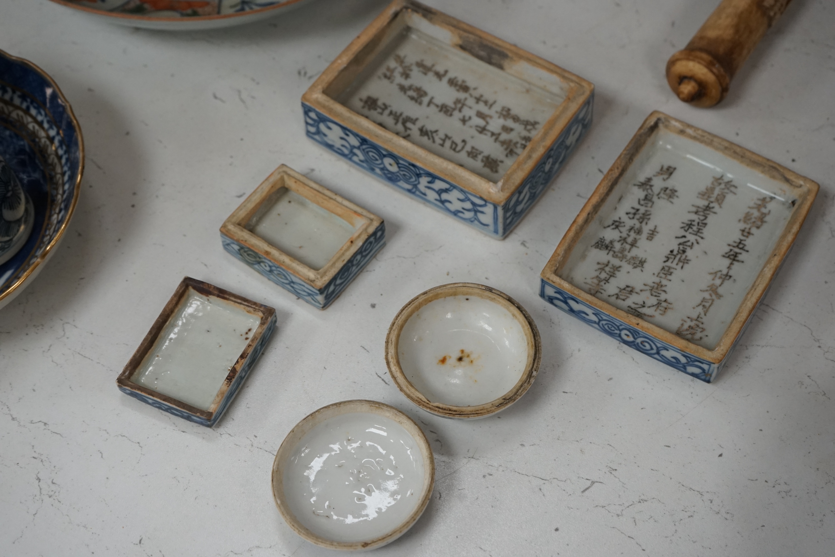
Planning a pinch grasp: is the shallow round porcelain dish at (x=463, y=351) narrower than the 0.03 metres finger gap? no
Determine whether the small rectangular porcelain lid at (x=301, y=226) is narrower than 0.03 metres. no
I'd like to know the width of the small rectangular porcelain box at (x=678, y=245). Use m. Just about 0.097 metres.
Calculate the distance from the shallow round porcelain dish at (x=463, y=351) to the small rectangular porcelain box at (x=678, y=245). Use m. Looks like 0.116 metres.
